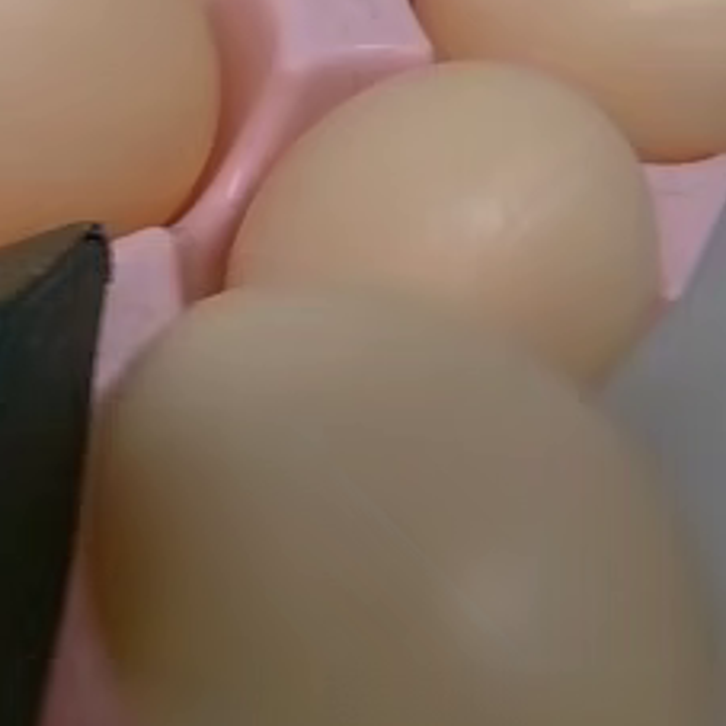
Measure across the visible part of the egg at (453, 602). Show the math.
Physical size ~ 4.3 cm
Edges: (99, 612), (707, 595)
Size in the image = sqrt((707 - 99)**2 + (612 - 595)**2) = 608 px
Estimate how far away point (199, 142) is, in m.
0.13
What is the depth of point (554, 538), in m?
0.08
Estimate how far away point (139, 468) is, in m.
0.09
